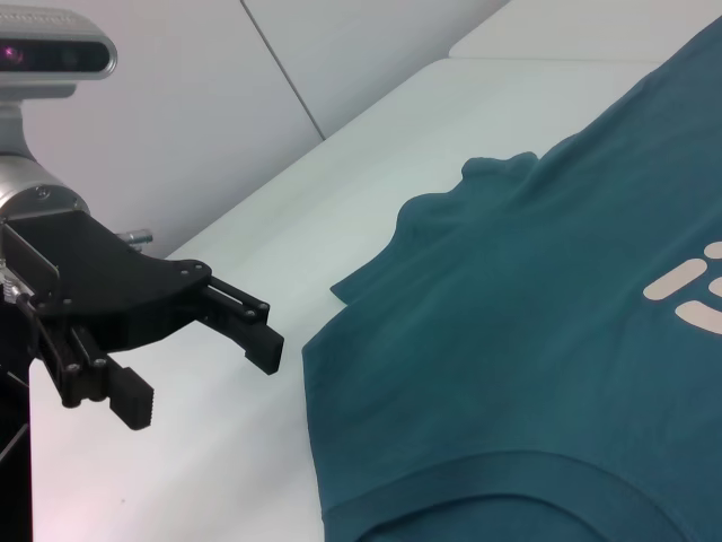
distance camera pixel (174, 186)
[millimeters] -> about 822 millimeters
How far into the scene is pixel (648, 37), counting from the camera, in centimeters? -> about 59.4 centimeters
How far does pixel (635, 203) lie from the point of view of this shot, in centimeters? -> about 42.3 centimeters
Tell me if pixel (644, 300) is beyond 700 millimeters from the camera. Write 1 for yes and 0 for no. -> 0
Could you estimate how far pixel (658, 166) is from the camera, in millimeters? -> about 441 millimeters
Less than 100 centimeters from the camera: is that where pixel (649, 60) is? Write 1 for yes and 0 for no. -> 1
